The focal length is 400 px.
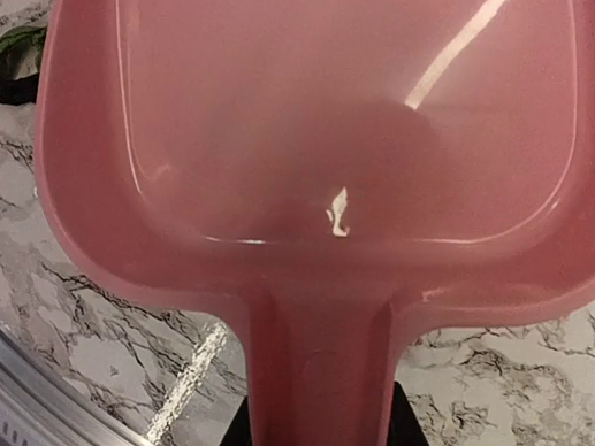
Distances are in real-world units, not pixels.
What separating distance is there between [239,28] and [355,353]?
8.3 centimetres

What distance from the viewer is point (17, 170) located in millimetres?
194

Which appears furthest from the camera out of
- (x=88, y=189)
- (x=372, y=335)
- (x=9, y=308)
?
(x=9, y=308)

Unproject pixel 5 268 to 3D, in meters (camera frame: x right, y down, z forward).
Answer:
(-0.187, 0.030, 0.206)

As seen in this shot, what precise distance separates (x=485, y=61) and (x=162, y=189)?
92 millimetres

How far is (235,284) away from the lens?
0.244ft

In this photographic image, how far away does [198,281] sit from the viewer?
0.254ft

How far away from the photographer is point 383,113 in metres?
0.10

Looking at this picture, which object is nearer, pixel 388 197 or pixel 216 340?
pixel 388 197

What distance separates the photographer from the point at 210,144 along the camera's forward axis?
0.328 ft

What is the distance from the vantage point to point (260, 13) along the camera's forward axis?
9.4 centimetres

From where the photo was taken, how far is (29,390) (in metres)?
0.22

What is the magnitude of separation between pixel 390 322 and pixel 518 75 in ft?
0.24

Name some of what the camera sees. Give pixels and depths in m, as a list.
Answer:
- dustpan (345, 110): 0.096 m

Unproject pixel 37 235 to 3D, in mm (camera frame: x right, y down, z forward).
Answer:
(-152, 8, 199)

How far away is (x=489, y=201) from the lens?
9.2 centimetres

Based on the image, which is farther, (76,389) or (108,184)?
(76,389)

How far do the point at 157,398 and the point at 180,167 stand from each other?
0.17 meters
